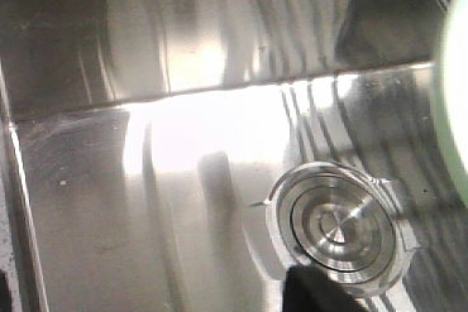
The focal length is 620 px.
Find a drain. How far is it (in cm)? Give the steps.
Location: (333, 216)
Edges: (270, 197), (411, 254)
Size in the image = sqrt((411 - 270)**2 + (254 - 197)**2) = 152 px
Physical size ~ 13.8 cm
Depth = focal length * physical size / size in the image = 620 * 13.8 / 152 = 56.3 cm
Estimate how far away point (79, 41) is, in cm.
51.6
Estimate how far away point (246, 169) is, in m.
0.60
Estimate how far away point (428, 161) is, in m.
0.63
